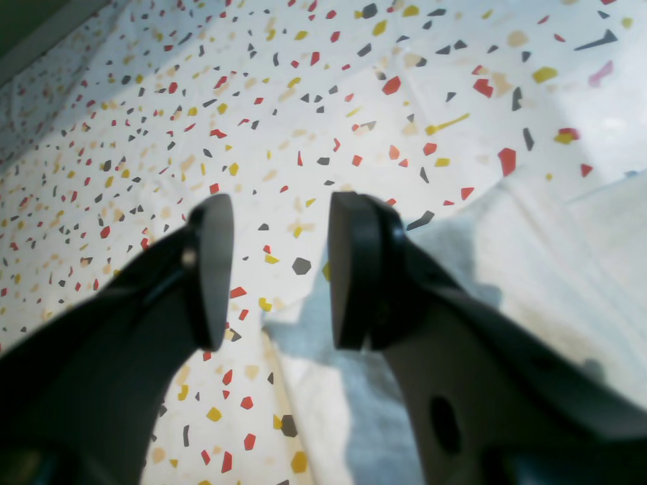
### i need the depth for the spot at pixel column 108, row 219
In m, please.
Roughly 0.365 m.

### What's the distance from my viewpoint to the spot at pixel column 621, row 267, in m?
The depth is 0.203 m.

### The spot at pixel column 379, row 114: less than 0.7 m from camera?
yes

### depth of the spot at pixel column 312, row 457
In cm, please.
I'd say 23.1 cm.

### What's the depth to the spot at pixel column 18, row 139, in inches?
Looks like 18.7 in.

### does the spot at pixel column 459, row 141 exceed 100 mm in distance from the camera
yes

